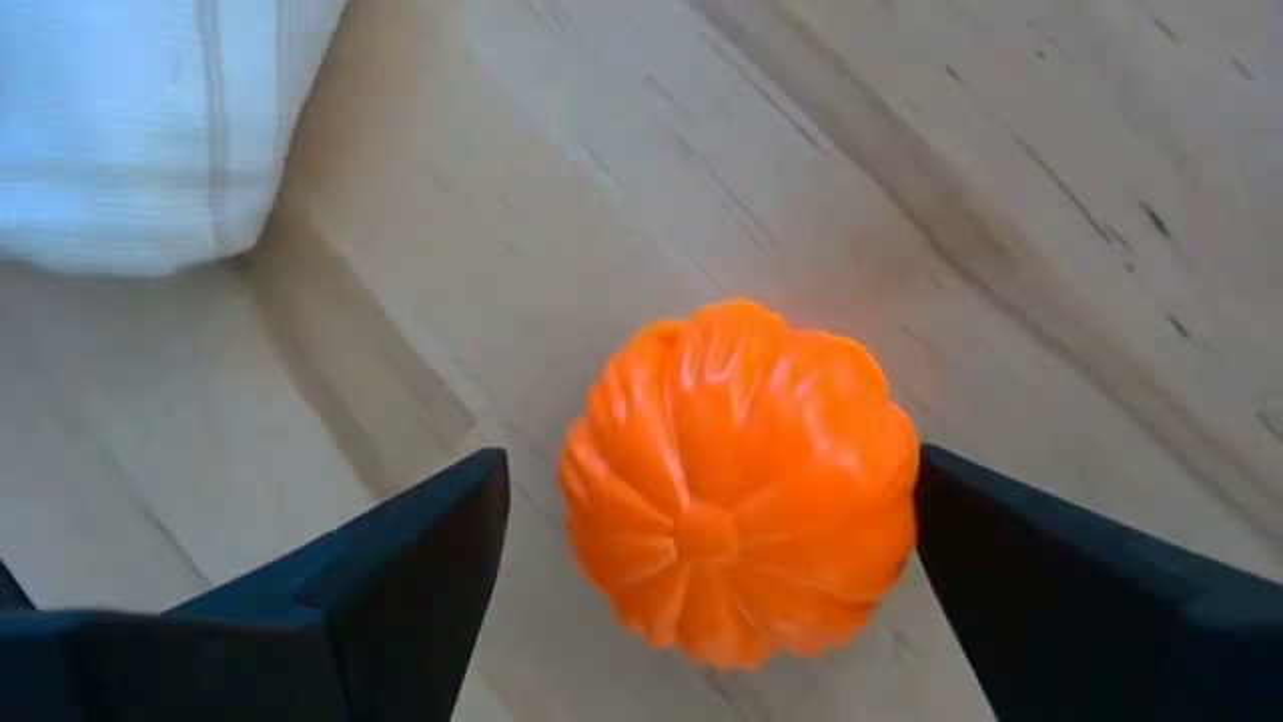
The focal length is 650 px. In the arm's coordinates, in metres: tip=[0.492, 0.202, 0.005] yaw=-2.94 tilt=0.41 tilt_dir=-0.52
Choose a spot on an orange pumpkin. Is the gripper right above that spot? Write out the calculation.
Orange pumpkin: pixel (736, 504)
Spot straight below the gripper: (710, 473)
Gap right in the picture ≈ 0.008 m
Gap up in the picture ≈ 0.001 m
Picture right, in the arm's axes = (cos(yaw), sin(yaw)) = (cos(-2.94), sin(-2.94)) = (-0.980, -0.200)
Picture up, in the arm's axes = (-sin(yaw), cos(yaw)) = (0.200, -0.980)
Move = gap right × picture right + gap up × picture up = 0.008 × (-0.980, -0.200) + 0.001 × (0.200, -0.980) = (-0.008, -0.003) m
Goal = tip + move = (0.492, 0.202) + (-0.008, -0.003) = (0.484, 0.199) m
Length of the move = √((-0.008)² + (-0.003)²) = 0.009 m
Lined up (within 0.02 m)? 0.009 < 0.02, so yes
